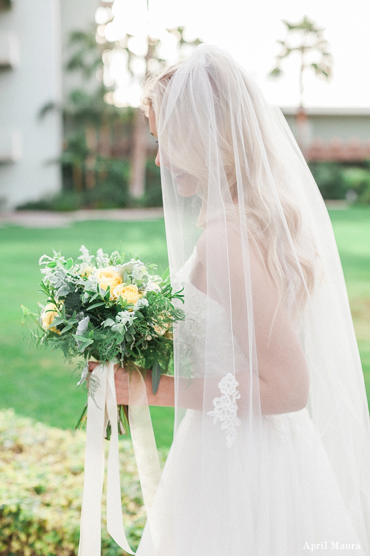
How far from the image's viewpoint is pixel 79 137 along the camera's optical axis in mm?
21828

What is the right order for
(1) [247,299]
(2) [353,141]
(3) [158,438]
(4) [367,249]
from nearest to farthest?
(1) [247,299], (3) [158,438], (4) [367,249], (2) [353,141]

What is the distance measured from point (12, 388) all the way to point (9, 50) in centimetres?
1832

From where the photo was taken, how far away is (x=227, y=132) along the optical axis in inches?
64.3

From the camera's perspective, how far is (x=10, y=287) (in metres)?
8.80

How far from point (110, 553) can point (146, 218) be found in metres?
16.6

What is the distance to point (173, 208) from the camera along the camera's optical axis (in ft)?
5.57

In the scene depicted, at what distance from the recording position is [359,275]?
9469 mm

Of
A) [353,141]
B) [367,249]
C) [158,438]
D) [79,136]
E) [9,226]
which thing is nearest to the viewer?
[158,438]

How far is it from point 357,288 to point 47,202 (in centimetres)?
1531

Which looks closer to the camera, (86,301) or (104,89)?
(86,301)

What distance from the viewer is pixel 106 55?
2195 cm

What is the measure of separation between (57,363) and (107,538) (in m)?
3.59

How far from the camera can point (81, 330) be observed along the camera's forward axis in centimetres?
166

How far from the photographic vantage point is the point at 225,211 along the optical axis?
5.26 ft

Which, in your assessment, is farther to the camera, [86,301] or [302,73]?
[302,73]

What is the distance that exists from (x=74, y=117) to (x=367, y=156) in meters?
14.8

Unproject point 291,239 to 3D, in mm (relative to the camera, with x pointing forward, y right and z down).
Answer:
(1656, 356, -130)

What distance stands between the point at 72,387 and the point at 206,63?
4252 millimetres

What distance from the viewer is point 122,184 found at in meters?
22.1

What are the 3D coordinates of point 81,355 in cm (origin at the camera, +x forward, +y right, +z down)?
(176, -37, 28)

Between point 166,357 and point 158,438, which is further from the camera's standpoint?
point 158,438

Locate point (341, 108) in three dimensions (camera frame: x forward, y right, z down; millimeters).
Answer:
(26516, 8397, -9086)
